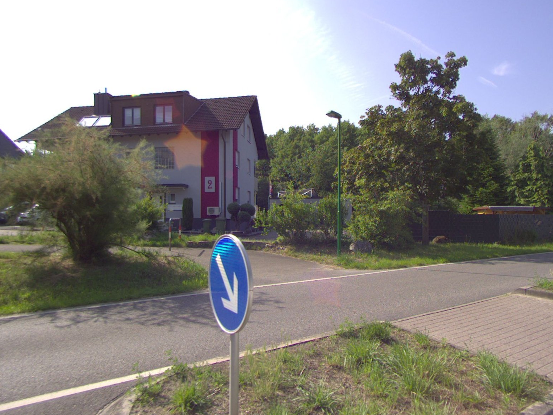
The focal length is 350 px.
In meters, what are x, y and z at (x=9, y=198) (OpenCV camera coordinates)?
(-5.99, -0.19, 7.68)

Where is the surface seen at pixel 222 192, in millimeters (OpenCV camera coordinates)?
(-3731, -994, 23876)

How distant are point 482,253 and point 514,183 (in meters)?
18.4

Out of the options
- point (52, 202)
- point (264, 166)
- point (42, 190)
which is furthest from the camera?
point (264, 166)

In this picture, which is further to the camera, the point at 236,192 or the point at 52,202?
the point at 236,192

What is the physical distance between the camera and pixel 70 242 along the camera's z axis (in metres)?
8.99

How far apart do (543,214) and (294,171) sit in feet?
120

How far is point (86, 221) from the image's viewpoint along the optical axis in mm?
8663

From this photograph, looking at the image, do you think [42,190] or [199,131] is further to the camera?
[199,131]

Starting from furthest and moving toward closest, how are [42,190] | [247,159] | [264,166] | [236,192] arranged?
[264,166] > [247,159] > [236,192] > [42,190]

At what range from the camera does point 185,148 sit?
24.2 metres

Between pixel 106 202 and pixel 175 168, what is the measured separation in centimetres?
1624

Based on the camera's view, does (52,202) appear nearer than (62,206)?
Yes

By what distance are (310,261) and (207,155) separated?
15.3 m

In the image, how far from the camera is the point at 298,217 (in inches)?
555

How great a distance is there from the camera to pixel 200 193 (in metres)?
24.0

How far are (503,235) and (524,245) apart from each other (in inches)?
187

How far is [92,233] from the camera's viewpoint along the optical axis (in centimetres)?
887

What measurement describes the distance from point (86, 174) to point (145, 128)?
671 inches

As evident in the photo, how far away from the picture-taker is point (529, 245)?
52.8ft

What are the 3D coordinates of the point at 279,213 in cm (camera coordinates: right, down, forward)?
(11, 24, 1412)

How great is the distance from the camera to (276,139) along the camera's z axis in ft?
216

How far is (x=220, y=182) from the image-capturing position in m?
23.9
